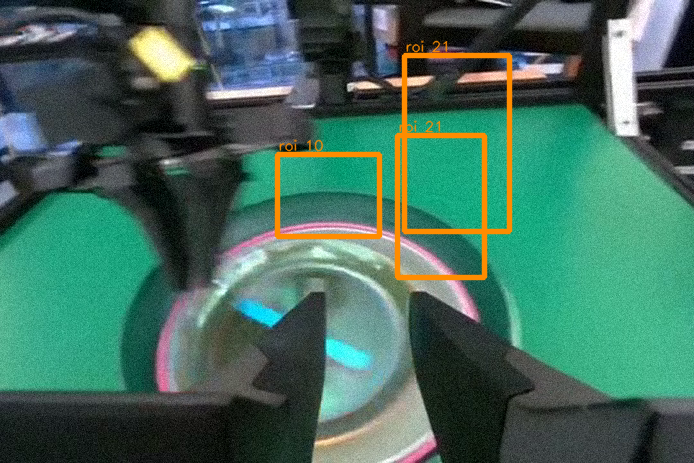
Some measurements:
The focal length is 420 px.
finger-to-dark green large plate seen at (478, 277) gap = 20.3cm.
